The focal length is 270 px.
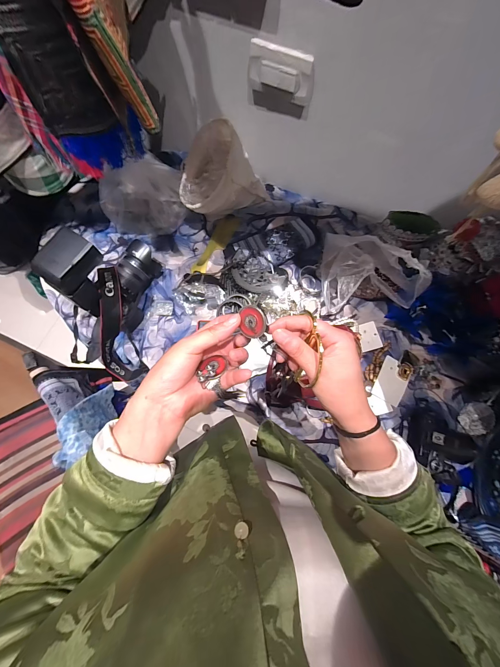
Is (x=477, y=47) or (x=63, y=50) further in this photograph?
(x=477, y=47)

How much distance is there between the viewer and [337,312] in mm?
670

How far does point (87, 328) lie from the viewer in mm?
646

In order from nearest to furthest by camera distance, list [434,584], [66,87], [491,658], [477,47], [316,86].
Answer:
[491,658] → [434,584] → [66,87] → [477,47] → [316,86]

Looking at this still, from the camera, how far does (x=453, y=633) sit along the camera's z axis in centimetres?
16.1

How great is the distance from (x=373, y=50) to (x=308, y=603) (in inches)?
30.16

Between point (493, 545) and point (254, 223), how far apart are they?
2.774 ft

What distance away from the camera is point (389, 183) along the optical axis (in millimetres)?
639

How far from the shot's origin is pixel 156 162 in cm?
71.2

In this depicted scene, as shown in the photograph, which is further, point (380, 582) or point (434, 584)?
point (434, 584)

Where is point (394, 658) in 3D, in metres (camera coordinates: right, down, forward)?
(0.075, 0.169, 0.141)

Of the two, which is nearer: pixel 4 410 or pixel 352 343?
pixel 352 343

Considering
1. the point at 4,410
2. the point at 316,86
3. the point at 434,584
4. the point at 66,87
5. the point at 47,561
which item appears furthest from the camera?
the point at 4,410

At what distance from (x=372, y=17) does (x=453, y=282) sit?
1.702 feet

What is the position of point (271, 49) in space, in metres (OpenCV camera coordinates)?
(0.039, -0.511, 0.487)

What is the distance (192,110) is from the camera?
2.185 feet

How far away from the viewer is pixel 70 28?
8.79 inches

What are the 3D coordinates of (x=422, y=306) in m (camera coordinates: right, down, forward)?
(0.402, -0.064, 0.631)

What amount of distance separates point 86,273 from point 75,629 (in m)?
0.449

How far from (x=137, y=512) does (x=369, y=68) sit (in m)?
0.783

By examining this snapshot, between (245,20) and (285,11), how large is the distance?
0.243ft

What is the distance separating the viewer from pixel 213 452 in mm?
291

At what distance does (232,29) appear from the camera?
1.610 ft
